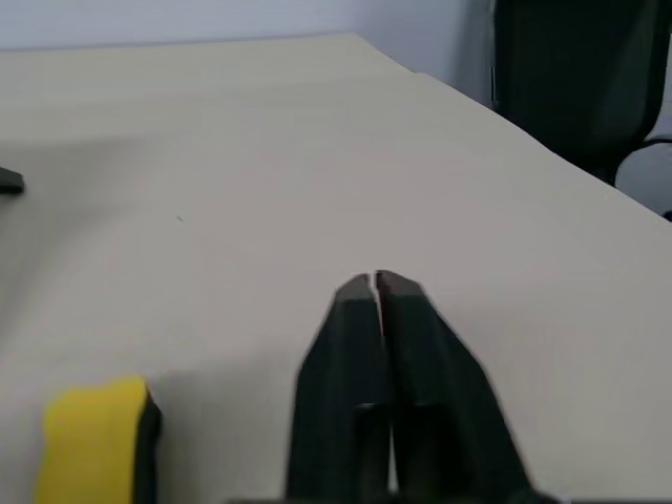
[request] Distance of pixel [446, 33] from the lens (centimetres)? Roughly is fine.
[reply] approx. 76 cm
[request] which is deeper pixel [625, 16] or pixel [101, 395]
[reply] pixel [625, 16]
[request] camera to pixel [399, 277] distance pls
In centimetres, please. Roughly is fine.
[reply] approx. 9 cm
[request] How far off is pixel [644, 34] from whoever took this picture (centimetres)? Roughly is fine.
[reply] approx. 78 cm
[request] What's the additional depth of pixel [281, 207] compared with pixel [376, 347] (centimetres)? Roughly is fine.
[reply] approx. 20 cm
